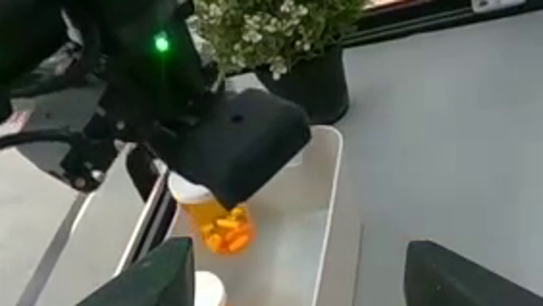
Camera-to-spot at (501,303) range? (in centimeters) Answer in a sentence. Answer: From the lens, the spot at (501,303) is about 8.0 cm away.
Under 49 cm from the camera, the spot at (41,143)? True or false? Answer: True
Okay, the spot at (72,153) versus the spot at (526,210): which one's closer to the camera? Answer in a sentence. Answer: Depth-wise, of the spot at (72,153) and the spot at (526,210), the nearer is the spot at (72,153).
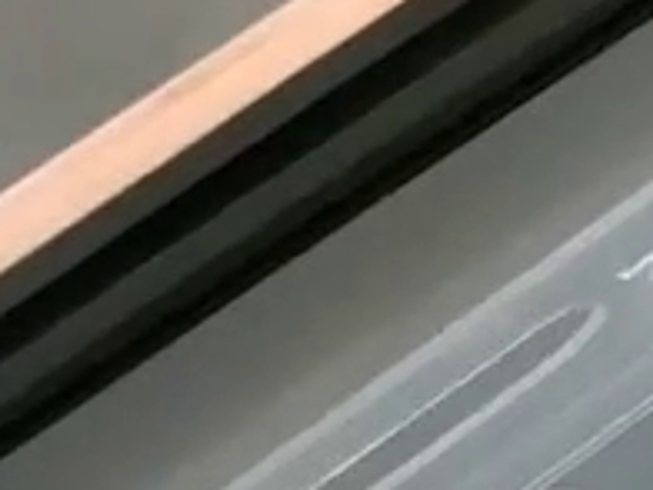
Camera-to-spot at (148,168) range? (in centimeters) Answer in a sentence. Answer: From the lens, the spot at (148,168) is about 19.5 cm away.
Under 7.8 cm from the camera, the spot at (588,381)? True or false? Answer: False
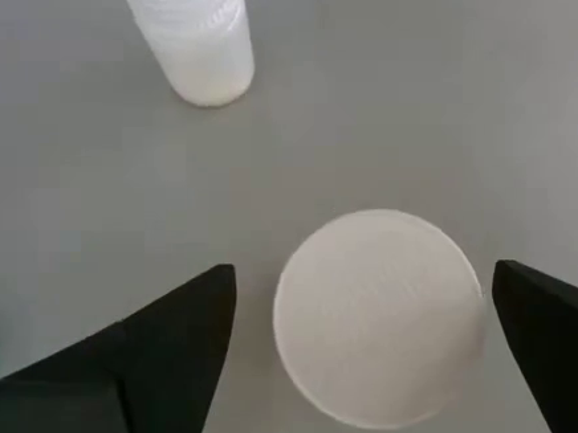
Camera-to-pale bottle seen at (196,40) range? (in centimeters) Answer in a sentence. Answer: From the lens, the pale bottle seen at (196,40) is about 13.0 cm away.
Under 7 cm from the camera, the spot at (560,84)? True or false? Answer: False
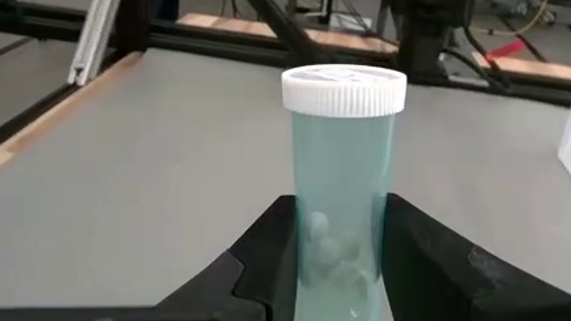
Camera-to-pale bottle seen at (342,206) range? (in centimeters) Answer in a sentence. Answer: From the lens, the pale bottle seen at (342,206) is about 9.1 cm away.
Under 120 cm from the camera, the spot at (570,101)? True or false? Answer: True
